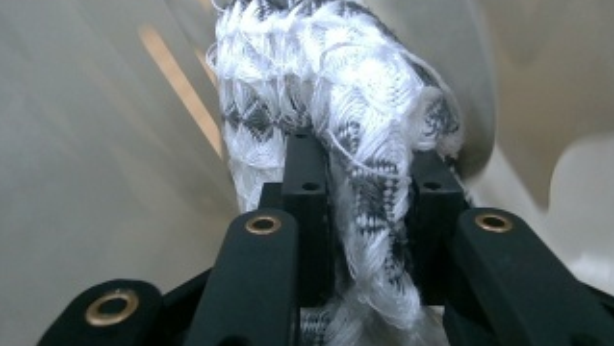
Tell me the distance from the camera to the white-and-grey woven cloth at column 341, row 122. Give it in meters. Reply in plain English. Measured from the camera, the white-and-grey woven cloth at column 341, row 122 is 0.088 metres away.
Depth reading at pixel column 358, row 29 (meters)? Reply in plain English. The scene depth at pixel column 358, row 29 is 0.094 metres.
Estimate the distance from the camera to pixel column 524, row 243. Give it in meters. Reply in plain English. Pixel column 524, row 243 has a depth from the camera of 0.067 metres.
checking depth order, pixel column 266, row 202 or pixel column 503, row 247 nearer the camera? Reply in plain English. Between pixel column 266, row 202 and pixel column 503, row 247, the one that comes first in depth is pixel column 503, row 247.
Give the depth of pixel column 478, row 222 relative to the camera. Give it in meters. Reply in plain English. The scene depth at pixel column 478, row 222 is 0.073 metres.
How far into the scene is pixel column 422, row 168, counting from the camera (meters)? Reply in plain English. The distance from the camera to pixel column 422, row 168 is 0.086 metres.
